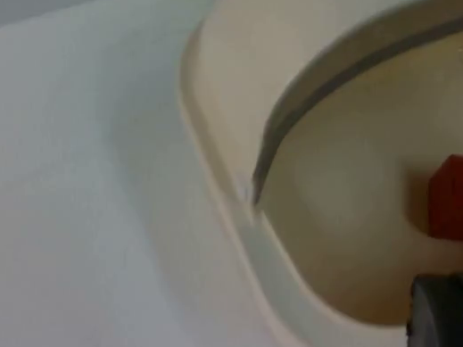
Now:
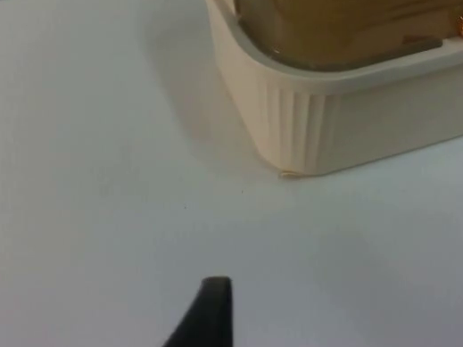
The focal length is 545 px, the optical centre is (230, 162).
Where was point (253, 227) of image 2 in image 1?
out of view
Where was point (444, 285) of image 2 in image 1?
out of view
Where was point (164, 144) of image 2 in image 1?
[142, 320]
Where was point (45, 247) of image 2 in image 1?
out of view
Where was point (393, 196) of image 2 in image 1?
out of view
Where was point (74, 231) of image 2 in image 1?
out of view
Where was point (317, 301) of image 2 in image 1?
out of view
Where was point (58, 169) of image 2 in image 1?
out of view
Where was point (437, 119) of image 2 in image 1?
out of view
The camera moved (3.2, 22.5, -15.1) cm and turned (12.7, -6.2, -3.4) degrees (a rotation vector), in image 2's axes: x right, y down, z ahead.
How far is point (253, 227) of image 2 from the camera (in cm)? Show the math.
Same point in image 1: out of view, so can't triangulate
Depth: about 46.9 cm
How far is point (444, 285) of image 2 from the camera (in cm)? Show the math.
Same point in image 1: out of view, so can't triangulate
Depth: about 42.8 cm
